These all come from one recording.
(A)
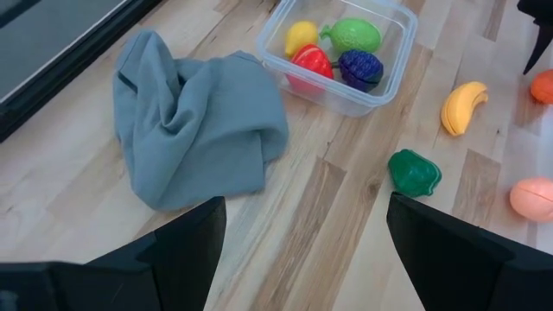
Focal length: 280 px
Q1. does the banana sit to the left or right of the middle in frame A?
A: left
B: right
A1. B

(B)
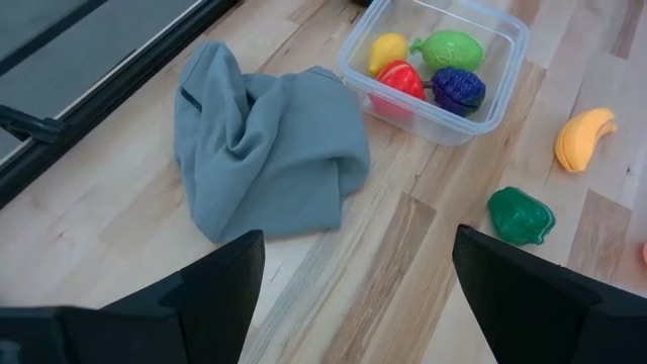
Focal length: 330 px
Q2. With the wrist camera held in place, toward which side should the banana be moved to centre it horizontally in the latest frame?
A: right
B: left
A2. B

